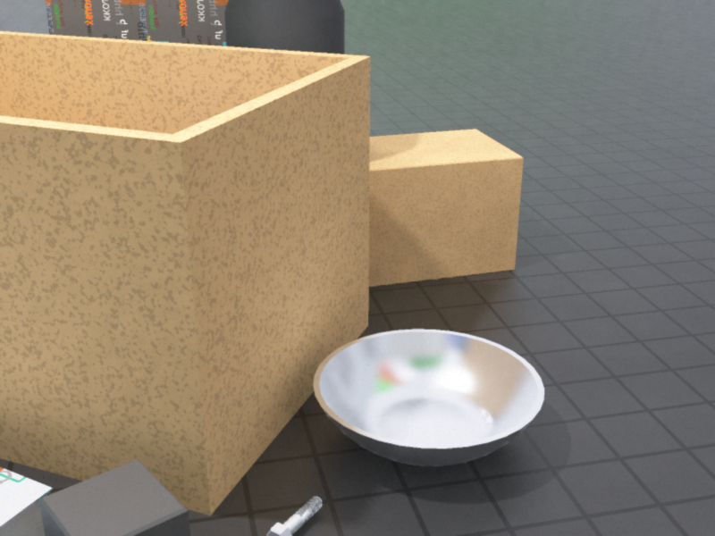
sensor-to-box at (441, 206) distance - 60.5 centimeters.
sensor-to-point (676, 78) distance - 131.6 centimeters.
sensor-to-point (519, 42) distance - 163.2 centimeters.
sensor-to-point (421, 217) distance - 60.4 centimeters.
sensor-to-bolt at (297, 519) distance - 37.5 centimeters.
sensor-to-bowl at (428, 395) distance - 47.4 centimeters.
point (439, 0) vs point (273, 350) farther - Point (439, 0).
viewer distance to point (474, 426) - 44.6 centimeters.
